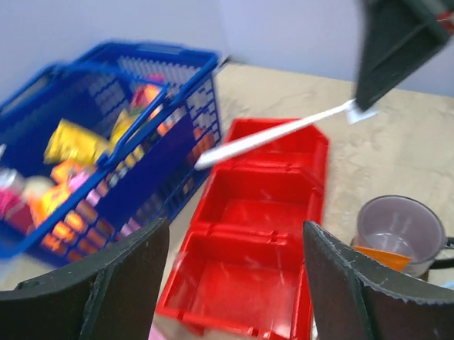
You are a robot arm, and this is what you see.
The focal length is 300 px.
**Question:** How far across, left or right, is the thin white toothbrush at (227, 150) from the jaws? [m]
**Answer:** Left: 0.016 m

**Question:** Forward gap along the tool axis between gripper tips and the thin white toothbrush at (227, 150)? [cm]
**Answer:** 14.7 cm

